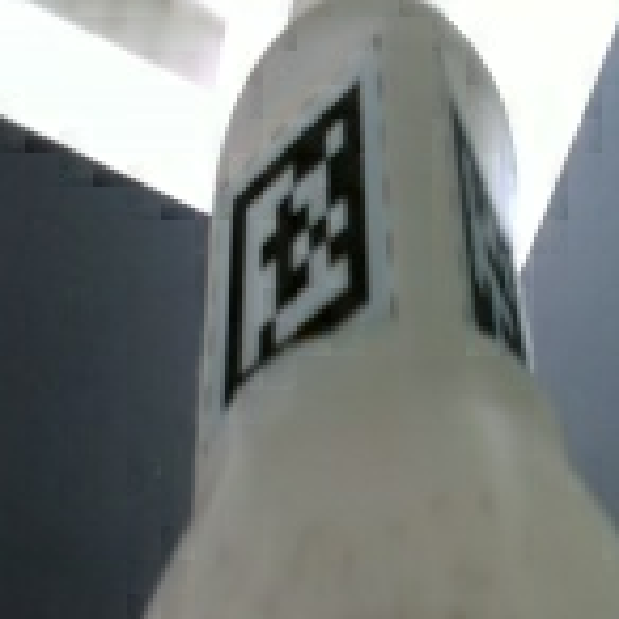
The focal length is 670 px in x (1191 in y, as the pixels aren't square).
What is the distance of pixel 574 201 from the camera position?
21.6cm

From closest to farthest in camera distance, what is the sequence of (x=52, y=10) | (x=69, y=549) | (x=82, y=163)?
(x=52, y=10), (x=82, y=163), (x=69, y=549)

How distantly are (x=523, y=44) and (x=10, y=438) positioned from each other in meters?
0.200

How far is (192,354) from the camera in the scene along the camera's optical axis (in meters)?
0.240

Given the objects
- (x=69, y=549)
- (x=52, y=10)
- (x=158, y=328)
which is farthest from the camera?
(x=69, y=549)

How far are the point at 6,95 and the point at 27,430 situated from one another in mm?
104

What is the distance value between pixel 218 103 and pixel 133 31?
0.077ft

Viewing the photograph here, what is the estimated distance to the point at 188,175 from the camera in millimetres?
179

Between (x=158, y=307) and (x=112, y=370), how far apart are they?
0.083 feet

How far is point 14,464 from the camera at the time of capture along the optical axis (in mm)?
261

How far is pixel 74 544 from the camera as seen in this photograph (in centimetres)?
27.9

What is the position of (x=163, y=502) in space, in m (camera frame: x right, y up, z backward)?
(-0.058, -0.043, -0.269)

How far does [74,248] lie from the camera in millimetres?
225

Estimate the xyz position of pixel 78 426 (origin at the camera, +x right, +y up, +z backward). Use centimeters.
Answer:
(-8.6, -2.5, -25.4)

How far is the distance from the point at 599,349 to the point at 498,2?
10.8 centimetres

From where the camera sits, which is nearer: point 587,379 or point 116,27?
point 116,27

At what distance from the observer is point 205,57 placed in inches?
6.88

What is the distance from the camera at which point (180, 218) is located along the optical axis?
22.0cm

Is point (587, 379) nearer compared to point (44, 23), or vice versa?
point (44, 23)

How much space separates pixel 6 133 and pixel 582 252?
186mm

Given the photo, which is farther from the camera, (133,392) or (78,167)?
(133,392)

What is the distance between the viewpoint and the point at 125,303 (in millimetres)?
233

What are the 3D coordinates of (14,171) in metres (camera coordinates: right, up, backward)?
(-0.092, 0.024, -0.215)
